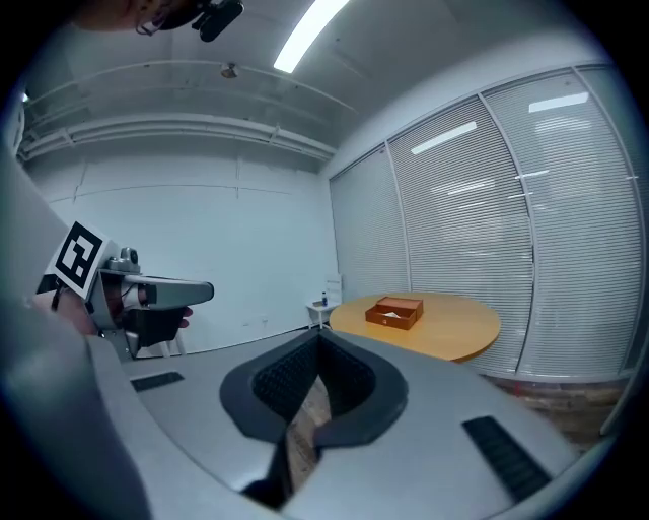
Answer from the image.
Q: Looking at this photo, what's the depth of the surface at x=360, y=166 in cm?
A: 183 cm
Q: what is distance between the surface at x=352, y=236 and the surface at x=360, y=166
In cm, please.
A: 96 cm
Q: how far away is the surface at x=431, y=197 from the camera in this shot
In cm, please.
A: 118 cm
Q: From the camera, how far is the surface at x=378, y=253 in cm?
A: 174 cm
Q: What is the Euclidean distance between the surface at x=431, y=197 and the surface at x=375, y=118 in cm?
A: 129 cm
